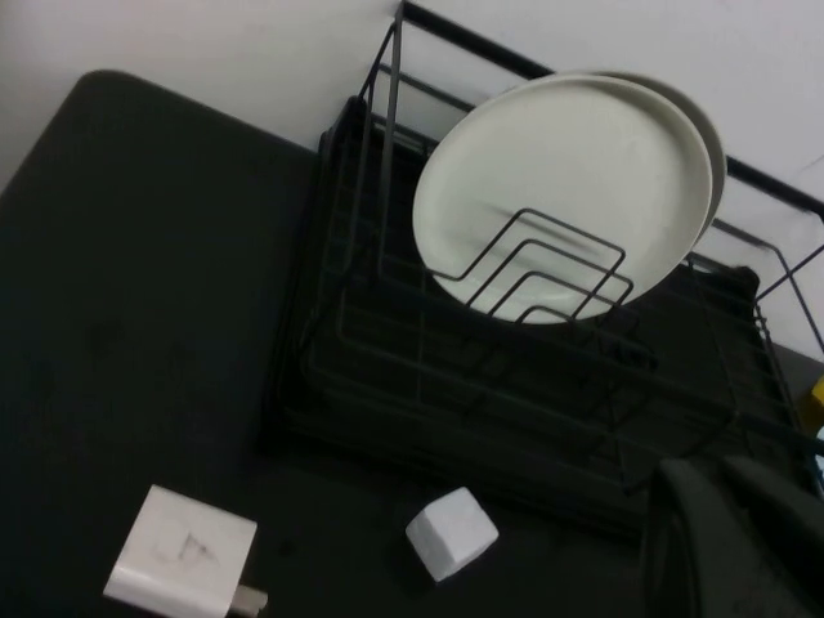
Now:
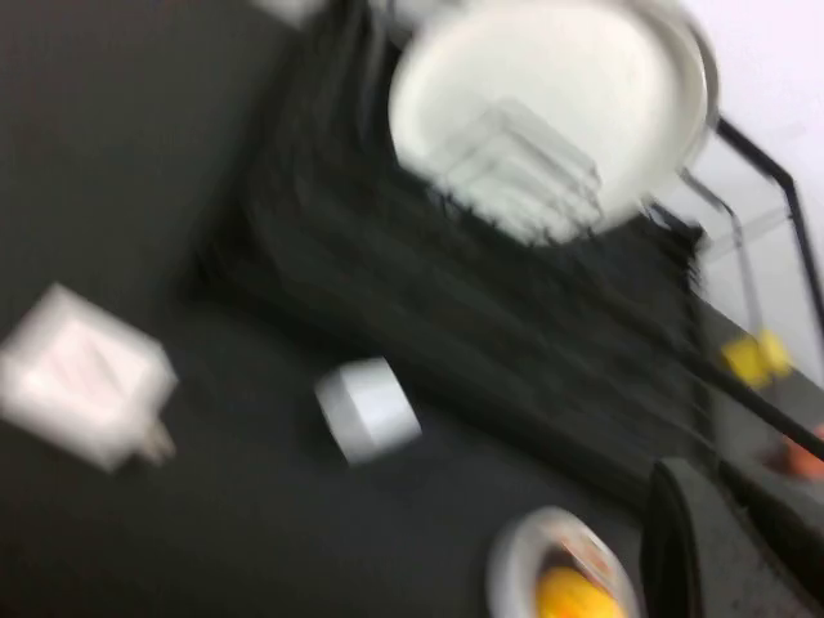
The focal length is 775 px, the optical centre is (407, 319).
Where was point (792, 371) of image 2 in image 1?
out of view
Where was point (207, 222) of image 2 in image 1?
[267, 368]
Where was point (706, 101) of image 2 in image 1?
[716, 165]
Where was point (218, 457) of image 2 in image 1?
[309, 598]
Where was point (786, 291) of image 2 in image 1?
out of view
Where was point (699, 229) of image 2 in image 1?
[748, 273]
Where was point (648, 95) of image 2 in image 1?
[659, 170]
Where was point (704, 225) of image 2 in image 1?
[752, 268]
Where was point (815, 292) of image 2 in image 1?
out of view
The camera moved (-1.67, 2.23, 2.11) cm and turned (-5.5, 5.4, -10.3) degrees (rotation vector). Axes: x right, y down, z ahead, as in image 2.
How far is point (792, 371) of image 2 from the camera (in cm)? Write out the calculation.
In image 1: out of view, so can't triangulate
Depth by eye ~ 84.1 cm
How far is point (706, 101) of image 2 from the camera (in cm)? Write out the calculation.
In image 1: (716, 165)
Lens distortion: small
With the camera's turn undone = (716, 165) rotated by (5.5, -5.4, 10.3) degrees = (668, 144)
Disparity in y = 144 - 101 = 43 px
Pixels from centre = 144 - 319 = -175 px
Depth = (focal length * move down - pixels from centre * move ahead) / disparity = (775 * 2.23 - (-175) * 2.11) / 43 = (1728.25 - (-369.25)) / 43 = 2097.5 / 43 = 48.8 cm
